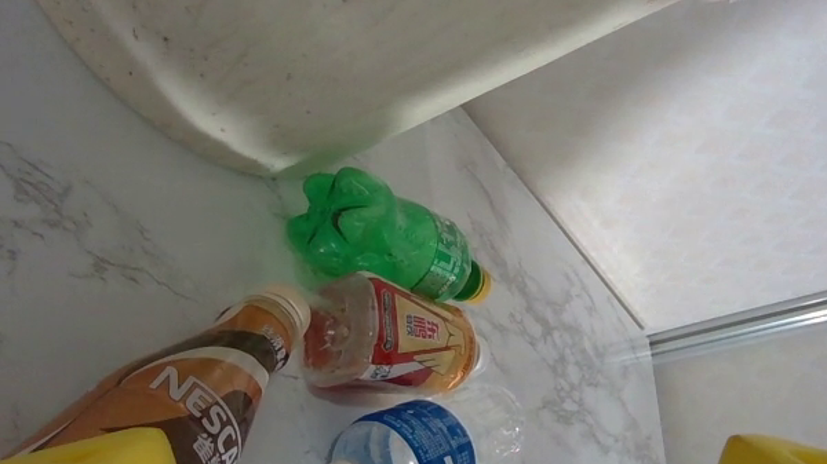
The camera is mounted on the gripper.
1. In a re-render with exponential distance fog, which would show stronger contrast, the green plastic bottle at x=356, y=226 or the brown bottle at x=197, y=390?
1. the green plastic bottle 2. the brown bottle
2.
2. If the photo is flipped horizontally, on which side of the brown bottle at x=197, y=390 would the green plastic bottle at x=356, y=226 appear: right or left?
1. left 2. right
1.
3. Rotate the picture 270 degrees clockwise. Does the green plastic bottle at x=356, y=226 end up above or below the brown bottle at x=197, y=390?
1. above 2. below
1.
